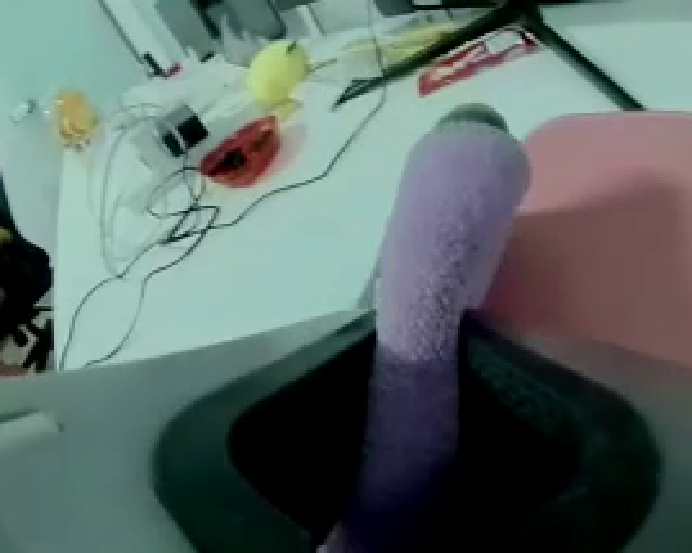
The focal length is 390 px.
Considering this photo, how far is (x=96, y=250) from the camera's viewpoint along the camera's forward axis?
1.697 feet

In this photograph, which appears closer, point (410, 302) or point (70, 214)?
point (410, 302)

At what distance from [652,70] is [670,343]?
0.687 ft

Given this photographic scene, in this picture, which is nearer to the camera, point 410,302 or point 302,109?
point 410,302

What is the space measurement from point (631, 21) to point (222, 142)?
0.462 metres

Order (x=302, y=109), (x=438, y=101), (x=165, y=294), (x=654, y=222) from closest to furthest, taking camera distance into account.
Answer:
(x=654, y=222) < (x=438, y=101) < (x=165, y=294) < (x=302, y=109)

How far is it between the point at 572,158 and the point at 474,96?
13.0cm

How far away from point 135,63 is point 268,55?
106.27 inches

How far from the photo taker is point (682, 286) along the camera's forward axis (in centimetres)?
13.6

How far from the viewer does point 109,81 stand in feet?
7.915

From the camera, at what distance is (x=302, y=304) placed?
0.268 metres

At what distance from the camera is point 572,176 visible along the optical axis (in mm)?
196

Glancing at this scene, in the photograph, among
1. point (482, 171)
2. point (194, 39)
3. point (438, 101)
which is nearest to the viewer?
point (482, 171)

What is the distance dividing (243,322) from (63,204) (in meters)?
0.770

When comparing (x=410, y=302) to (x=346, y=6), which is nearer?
(x=410, y=302)

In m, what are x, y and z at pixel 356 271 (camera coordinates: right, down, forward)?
(0.006, -0.003, 0.259)

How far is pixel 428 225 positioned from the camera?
0.318 ft

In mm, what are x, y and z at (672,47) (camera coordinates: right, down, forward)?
(251, -157, 197)

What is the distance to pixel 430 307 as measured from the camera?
0.319 ft

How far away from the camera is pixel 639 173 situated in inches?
6.72

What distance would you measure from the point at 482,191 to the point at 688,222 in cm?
13.5

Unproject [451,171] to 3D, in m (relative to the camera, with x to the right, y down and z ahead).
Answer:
(0.027, -0.026, 0.097)

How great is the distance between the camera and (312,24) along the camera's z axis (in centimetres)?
68.7
